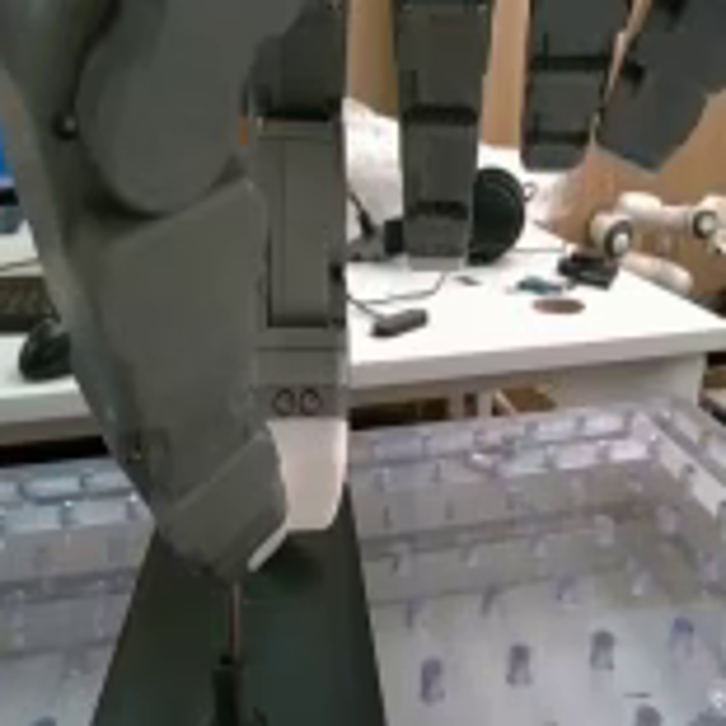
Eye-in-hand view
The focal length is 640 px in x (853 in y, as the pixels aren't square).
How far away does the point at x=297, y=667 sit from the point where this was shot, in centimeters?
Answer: 16.5
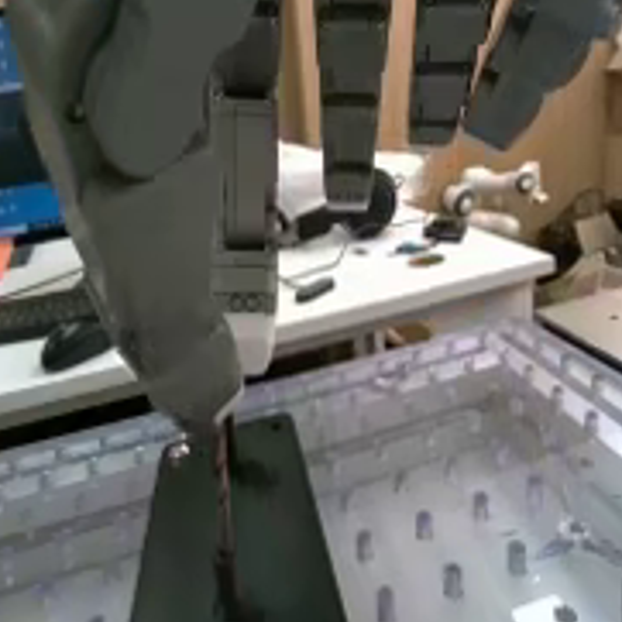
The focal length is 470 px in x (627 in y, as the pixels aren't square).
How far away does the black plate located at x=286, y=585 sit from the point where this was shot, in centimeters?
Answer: 16.0
